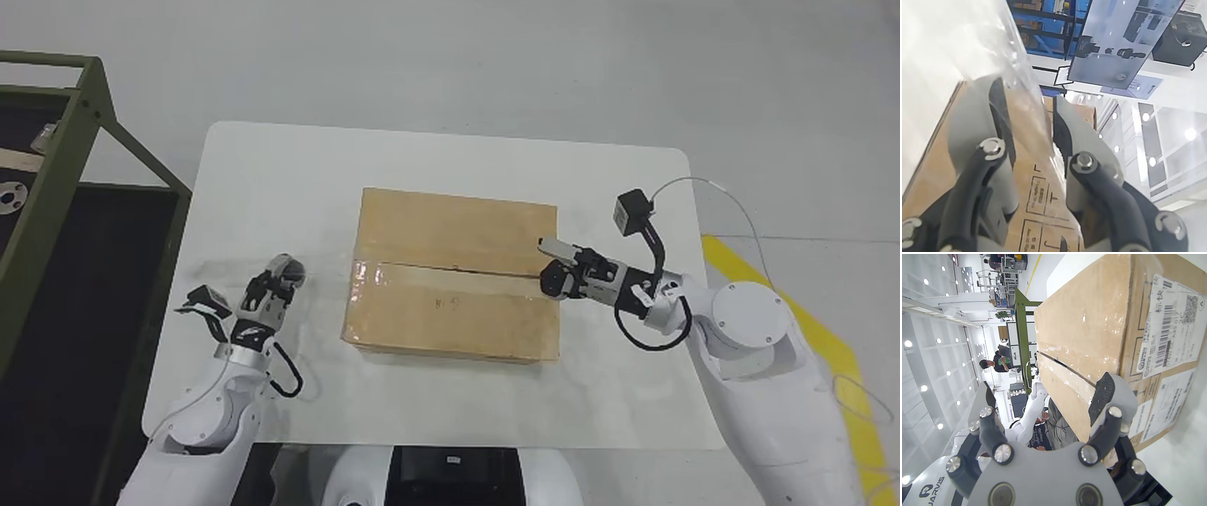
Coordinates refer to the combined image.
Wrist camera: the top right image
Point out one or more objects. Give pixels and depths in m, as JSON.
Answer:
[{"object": "box", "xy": [1035, 183], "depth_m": 0.226}]

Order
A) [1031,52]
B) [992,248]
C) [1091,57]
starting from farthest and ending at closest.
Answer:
1. [1031,52]
2. [1091,57]
3. [992,248]

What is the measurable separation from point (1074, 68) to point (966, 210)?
115.43 inches

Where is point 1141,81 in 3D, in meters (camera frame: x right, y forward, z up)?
(1.307, 3.588, 0.665)

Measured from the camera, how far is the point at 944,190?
0.207 meters

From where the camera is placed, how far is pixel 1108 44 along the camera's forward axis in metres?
2.557

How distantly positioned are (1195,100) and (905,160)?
434.7 cm

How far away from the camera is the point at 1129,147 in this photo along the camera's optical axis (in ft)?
19.297

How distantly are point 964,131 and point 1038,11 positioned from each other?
270.2 cm

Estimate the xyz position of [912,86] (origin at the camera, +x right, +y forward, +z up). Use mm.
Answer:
(-107, 173, 29)

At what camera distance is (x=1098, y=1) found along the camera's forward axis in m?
2.114

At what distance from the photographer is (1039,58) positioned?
3542 mm

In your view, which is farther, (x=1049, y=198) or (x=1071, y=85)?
(x=1071, y=85)

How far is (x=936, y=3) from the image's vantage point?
0.179 m

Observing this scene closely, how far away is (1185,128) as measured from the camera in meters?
4.996

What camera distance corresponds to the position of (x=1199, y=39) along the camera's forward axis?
3.198 m

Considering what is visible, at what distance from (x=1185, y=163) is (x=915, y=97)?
564.0cm

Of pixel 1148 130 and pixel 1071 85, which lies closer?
pixel 1071 85
